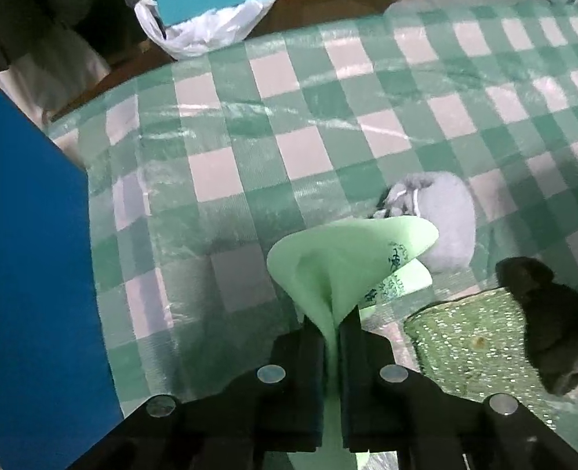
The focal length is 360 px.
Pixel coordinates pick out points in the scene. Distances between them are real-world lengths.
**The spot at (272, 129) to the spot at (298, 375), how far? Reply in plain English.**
0.184 meters or so.

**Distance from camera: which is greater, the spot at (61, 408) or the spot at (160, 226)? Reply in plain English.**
The spot at (160, 226) is further away.

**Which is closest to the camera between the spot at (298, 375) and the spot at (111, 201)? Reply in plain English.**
I'd say the spot at (298, 375).

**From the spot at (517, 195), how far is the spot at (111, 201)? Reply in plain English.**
Straight line: 0.284 meters.

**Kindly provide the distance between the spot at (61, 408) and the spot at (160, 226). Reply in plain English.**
Best guess: 0.120 meters.

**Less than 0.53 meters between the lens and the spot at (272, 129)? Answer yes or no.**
yes

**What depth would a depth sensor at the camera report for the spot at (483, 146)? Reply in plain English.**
I'd estimate 0.229 meters.

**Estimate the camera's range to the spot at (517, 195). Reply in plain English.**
0.217 meters from the camera.

